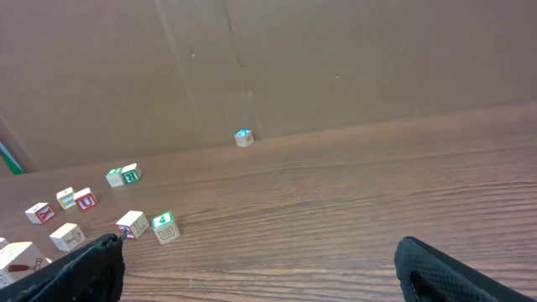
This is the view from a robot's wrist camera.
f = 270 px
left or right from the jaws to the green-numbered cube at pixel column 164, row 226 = left
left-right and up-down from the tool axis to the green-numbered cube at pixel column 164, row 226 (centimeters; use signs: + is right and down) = [-14.4, 18.5]
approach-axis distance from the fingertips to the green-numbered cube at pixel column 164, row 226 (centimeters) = 23.0
